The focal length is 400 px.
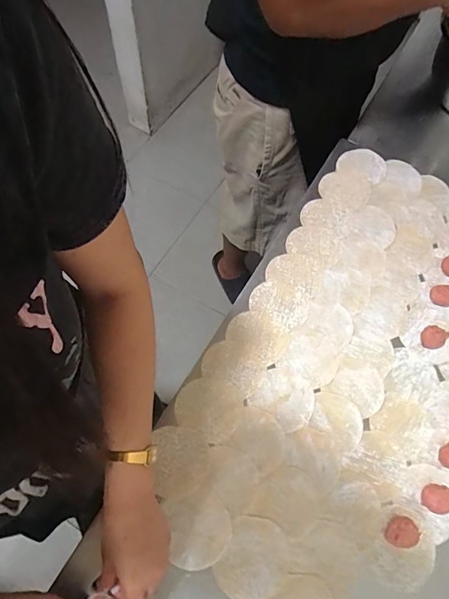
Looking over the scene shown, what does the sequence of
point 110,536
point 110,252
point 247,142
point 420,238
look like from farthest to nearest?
point 247,142 → point 420,238 → point 110,536 → point 110,252

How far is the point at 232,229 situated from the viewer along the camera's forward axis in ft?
3.779

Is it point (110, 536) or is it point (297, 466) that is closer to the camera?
point (110, 536)

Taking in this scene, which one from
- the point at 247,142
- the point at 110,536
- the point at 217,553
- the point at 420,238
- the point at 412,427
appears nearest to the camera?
the point at 110,536

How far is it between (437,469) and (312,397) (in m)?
0.175

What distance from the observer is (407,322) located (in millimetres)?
580

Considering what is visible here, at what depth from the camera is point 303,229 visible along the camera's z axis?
0.634m

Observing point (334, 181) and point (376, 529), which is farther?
point (334, 181)

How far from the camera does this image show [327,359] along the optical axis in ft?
1.799

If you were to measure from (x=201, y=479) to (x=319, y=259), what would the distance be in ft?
1.183

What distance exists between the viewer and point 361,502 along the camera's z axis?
0.476 meters

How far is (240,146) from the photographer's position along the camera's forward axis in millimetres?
897

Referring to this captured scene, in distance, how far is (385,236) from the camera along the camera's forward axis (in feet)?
2.086

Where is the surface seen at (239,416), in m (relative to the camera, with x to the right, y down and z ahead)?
(0.020, 0.151, 0.513)

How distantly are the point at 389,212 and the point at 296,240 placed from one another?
0.557 feet

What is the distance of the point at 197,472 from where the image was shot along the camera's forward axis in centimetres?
48.2

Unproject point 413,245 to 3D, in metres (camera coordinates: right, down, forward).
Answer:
(0.305, -0.087, 0.638)

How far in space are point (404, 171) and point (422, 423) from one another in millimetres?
432

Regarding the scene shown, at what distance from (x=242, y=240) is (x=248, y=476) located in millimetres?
778

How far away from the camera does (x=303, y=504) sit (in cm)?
47.1

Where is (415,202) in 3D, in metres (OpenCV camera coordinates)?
(0.324, -0.164, 0.669)

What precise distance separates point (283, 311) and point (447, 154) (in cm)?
45.7
